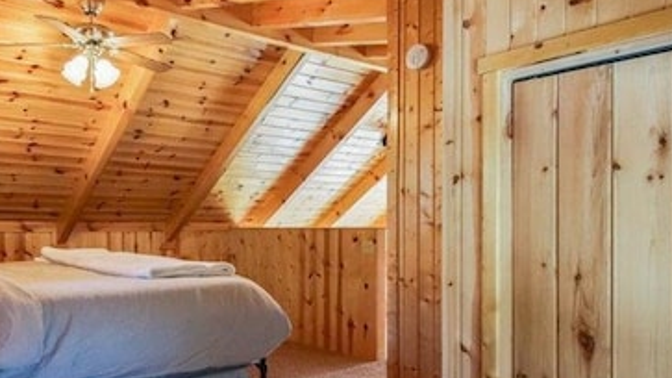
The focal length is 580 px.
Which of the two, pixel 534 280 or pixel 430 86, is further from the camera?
pixel 430 86

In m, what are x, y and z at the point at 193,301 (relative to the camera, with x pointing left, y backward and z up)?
(0.63, -2.47, -0.49)

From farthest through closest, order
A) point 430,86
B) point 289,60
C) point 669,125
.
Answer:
point 289,60 > point 430,86 > point 669,125

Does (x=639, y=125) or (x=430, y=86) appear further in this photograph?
(x=430, y=86)

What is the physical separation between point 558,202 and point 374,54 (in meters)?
3.11

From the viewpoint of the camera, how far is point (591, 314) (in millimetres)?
1851

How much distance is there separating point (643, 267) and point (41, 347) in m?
1.91

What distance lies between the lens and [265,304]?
2736 millimetres

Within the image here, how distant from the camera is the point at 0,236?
4.66 m

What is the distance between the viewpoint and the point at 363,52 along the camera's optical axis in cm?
479

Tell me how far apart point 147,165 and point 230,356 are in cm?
284

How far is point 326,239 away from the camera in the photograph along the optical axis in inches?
207

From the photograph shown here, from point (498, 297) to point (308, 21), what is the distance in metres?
2.41

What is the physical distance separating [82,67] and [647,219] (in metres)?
2.63

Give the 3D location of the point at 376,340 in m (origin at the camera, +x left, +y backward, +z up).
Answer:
(-0.31, -4.81, -1.23)

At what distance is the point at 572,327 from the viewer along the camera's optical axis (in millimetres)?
1882

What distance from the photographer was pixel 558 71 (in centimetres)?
193

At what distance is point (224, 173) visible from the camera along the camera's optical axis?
5.51m

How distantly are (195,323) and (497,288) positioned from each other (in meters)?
1.23

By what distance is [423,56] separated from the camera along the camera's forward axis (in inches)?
116

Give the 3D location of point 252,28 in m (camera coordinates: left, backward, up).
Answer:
(0.58, -3.99, 1.08)

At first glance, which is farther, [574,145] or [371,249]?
[371,249]

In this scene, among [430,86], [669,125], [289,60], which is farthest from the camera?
[289,60]
